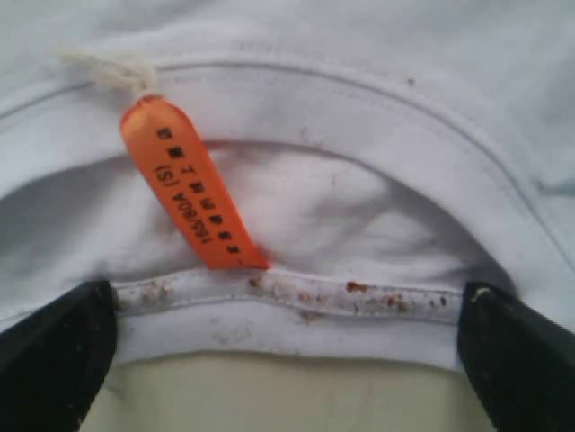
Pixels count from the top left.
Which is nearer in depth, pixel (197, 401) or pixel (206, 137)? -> pixel (206, 137)
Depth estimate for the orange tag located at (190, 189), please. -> about 9.9 cm
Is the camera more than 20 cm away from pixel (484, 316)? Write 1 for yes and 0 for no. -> 0
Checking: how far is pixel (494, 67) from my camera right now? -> about 10.4 cm
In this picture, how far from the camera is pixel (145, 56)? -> about 10.3 cm
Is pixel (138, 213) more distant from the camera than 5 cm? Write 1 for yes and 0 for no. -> 1
